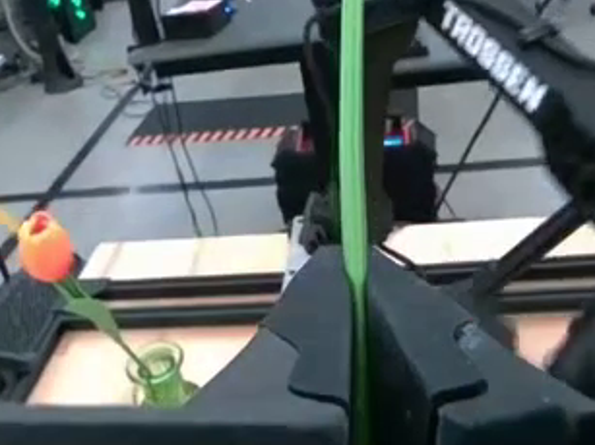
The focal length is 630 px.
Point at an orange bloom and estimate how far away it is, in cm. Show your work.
Pixel: (47, 256)
Opposite edges: (40, 211), (52, 282)
Size in the image = sqrt((52 - 40)^2 + (282 - 211)^2) = 72 px
Real size ≈ 4.7 cm
Distance from the camera = focal length * real size / size in the image = 630 * 4.7 / 72 = 41.1 cm
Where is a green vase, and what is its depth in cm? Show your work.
Pixel: (163, 389)
Opposite edges: (134, 385), (182, 369)
Size in the image = sqrt((182 - 134)^2 + (385 - 369)^2) = 51 px
Real size ≈ 4.2 cm
Distance from the camera = focal length * real size / size in the image = 630 * 4.2 / 51 = 51.9 cm
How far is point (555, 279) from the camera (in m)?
0.726
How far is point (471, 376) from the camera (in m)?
0.063
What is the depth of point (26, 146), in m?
3.414
